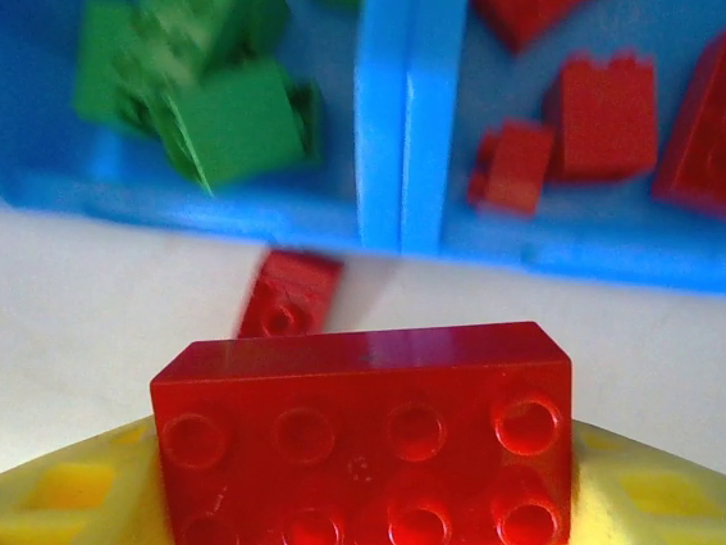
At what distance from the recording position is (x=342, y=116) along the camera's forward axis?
0.708ft

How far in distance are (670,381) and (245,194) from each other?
0.603ft

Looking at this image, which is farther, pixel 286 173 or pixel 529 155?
pixel 286 173

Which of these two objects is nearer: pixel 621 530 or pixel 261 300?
pixel 621 530

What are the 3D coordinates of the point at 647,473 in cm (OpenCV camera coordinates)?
(4.0, 2.8, 7.1)

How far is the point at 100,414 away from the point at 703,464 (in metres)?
0.262

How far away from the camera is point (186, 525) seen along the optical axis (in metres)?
0.076

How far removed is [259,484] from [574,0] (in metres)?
0.206

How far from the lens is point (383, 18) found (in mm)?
108

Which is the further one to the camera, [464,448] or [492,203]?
[492,203]

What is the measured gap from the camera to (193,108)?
6.27 inches

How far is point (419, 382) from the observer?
2.88 inches

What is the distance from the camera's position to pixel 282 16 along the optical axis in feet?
0.691

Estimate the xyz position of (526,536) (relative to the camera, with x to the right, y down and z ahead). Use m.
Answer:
(0.024, 0.039, 0.075)

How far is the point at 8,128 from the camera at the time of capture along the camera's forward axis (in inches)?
6.42

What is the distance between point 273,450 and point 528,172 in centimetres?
14.1

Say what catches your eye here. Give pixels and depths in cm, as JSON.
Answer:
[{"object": "held red brick", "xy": [363, 439], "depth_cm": 7.5}, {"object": "divider", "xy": [398, 100], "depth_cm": 11.2}]

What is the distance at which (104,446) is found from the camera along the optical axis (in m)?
0.079
